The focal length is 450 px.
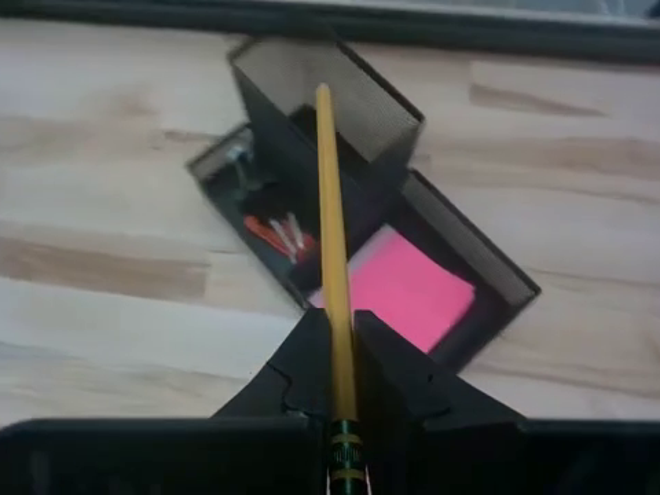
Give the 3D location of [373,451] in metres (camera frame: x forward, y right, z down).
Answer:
(0.080, 0.008, 0.036)

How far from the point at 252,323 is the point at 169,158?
0.142m

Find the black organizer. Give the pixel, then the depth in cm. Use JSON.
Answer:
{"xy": [367, 164], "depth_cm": 23.4}

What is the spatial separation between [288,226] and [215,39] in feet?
0.605

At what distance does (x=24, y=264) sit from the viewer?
30.5 centimetres

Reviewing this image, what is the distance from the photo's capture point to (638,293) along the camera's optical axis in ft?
1.009

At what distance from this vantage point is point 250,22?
35.5 cm

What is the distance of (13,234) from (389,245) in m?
0.275

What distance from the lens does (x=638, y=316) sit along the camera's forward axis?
0.303 metres

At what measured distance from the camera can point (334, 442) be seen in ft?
0.272

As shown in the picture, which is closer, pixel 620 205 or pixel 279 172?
pixel 279 172

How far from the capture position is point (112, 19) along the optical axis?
366 mm

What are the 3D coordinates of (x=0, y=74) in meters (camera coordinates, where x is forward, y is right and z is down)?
(0.353, -0.277, -0.145)

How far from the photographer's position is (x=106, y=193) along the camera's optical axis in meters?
0.323

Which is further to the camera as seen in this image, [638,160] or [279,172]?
[638,160]

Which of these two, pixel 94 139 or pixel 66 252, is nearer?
pixel 66 252

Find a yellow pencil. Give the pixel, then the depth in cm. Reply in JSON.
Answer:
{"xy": [329, 206], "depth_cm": 14.0}

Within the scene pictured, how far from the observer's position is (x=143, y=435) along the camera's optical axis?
0.034 m

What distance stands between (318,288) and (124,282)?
137 millimetres
